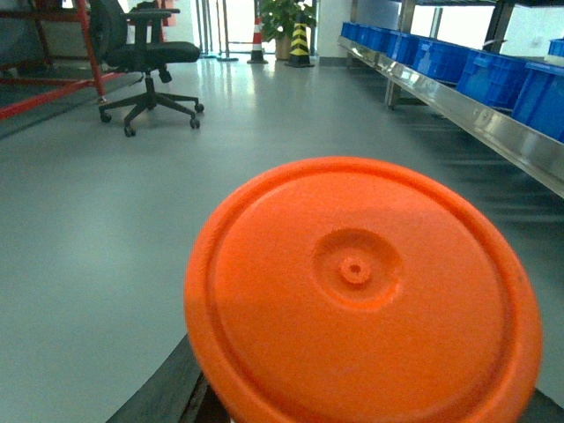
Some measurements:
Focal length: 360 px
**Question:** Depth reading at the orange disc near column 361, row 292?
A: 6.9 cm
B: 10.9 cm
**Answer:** A

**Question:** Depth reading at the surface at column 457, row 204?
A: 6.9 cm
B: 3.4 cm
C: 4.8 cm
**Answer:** A

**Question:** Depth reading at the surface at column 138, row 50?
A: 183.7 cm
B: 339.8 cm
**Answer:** A

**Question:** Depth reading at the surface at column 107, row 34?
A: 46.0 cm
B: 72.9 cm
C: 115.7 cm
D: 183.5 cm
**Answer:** D

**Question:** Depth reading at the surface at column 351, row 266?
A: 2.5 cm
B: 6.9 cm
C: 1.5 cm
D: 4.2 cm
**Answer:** B

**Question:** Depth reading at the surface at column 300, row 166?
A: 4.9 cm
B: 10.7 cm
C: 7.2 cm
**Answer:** C

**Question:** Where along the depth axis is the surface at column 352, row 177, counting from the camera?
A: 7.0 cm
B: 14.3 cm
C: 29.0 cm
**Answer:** A

